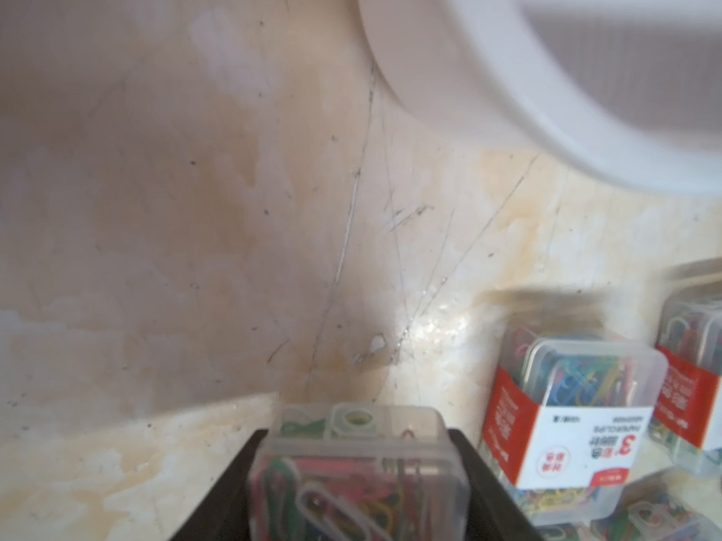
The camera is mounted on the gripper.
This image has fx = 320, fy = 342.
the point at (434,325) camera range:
4.7 in
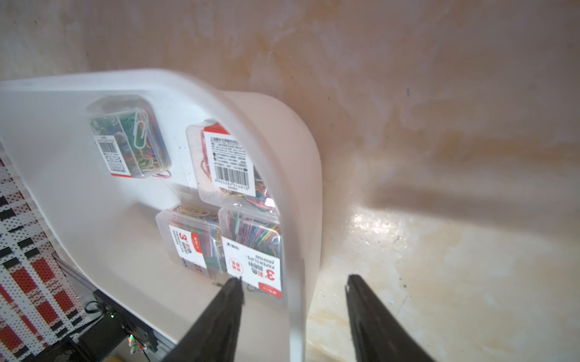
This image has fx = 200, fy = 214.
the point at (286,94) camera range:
4.6 in
